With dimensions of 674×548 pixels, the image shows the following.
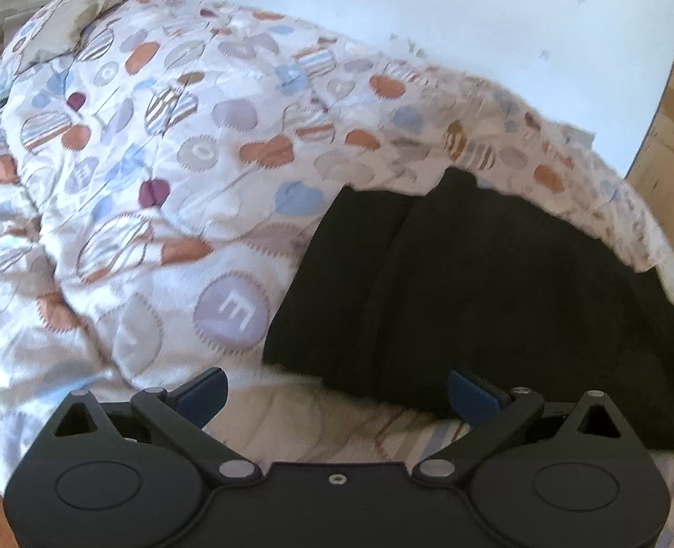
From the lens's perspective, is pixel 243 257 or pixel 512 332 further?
pixel 243 257

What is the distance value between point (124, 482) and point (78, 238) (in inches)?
12.72

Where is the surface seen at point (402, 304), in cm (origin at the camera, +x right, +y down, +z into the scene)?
(4.6, 2.1, 23.6)

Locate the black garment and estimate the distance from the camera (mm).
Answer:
(494,293), 246 mm

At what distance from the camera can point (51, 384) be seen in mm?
165

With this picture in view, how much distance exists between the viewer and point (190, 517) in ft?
0.137

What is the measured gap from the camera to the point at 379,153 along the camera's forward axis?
1.426 feet

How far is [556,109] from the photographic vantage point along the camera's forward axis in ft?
3.648

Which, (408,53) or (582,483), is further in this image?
(408,53)

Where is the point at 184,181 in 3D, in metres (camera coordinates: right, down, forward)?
(-0.152, -0.093, 0.309)

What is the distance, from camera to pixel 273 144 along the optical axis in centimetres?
36.4

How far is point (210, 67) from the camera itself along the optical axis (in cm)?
37.9

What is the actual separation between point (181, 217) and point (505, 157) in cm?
47.4

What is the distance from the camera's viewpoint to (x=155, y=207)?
0.966ft

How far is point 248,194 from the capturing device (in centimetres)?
31.3

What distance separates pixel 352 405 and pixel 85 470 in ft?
0.571

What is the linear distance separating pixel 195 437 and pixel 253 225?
24.3 centimetres

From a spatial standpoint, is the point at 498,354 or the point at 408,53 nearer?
the point at 498,354
